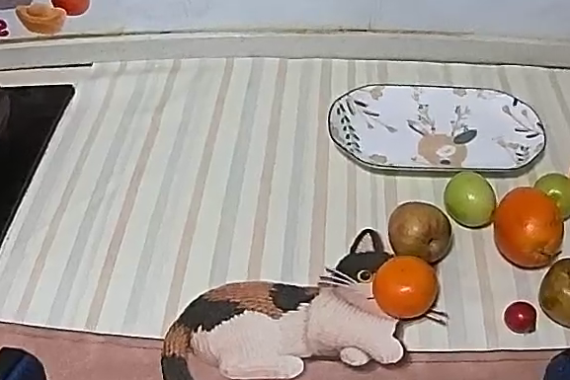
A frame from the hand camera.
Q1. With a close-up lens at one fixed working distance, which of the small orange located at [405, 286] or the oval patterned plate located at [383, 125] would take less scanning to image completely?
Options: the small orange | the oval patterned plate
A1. the small orange

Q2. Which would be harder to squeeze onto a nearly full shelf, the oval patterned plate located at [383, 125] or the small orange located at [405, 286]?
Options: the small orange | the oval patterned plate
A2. the oval patterned plate

